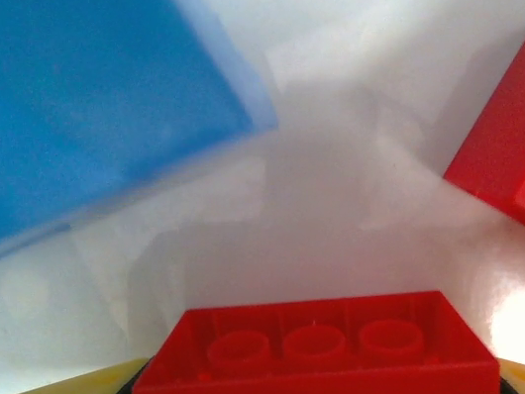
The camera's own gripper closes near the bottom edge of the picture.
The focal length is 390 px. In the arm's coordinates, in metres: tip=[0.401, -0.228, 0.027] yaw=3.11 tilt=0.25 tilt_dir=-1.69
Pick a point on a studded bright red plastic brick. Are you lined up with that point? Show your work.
Studded bright red plastic brick: at (366, 380)
Going straight down, the gripper lands at: (315, 376)
Error right in the picture ≈ 0.007 m
Error up in the picture ≈ 0.016 m
Picture right, in the arm's axes = (cos(yaw), sin(yaw)) = (cos(3.11), sin(3.11)) = (-1.000, 0.032)
Picture up, in the arm's axes = (-sin(yaw), cos(yaw)) = (-0.032, -1.000)
Move = error right · picture right + error up · picture up = 0.007 · (-1.000, 0.032) + 0.016 · (-0.032, -1.000) = (-0.008, -0.016) m
New position = tip + move = (0.401, -0.228) + (-0.008, -0.016) = (0.393, -0.244) m
Length of the move = √((-0.008)² + (-0.016)²) = 0.018 m
Lined up (within 0.02 m)? 0.018 < 0.02, so yes
